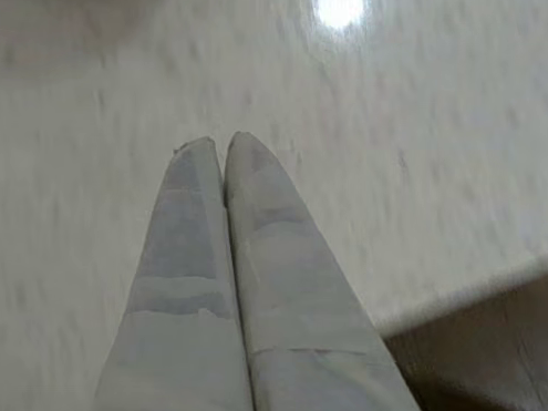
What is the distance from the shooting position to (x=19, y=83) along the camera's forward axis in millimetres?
204

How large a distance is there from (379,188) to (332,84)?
0.034 m

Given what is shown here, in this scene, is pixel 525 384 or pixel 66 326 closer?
pixel 66 326

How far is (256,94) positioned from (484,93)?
0.217 ft

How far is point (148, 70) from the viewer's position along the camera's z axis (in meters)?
0.210

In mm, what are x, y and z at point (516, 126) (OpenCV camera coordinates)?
(68, -22, 220)

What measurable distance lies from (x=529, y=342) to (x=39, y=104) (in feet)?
3.024

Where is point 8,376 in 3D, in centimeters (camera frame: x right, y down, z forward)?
(-7.1, 4.6, 18.5)

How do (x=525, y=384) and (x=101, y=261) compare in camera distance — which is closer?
(x=101, y=261)

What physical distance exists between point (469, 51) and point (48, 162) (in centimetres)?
12.8

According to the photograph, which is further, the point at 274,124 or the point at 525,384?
the point at 525,384

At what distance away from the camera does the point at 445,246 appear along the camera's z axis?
209 millimetres

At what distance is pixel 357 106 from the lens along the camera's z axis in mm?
216

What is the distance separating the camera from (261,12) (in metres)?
0.219

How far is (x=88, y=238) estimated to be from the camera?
19.6cm

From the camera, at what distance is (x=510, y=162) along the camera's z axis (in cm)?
21.8

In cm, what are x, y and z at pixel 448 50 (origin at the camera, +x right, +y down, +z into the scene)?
(5.0, -4.6, 22.4)

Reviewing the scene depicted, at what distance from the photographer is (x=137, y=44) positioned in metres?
0.212

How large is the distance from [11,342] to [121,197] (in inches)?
1.97

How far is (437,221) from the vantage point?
8.30 inches
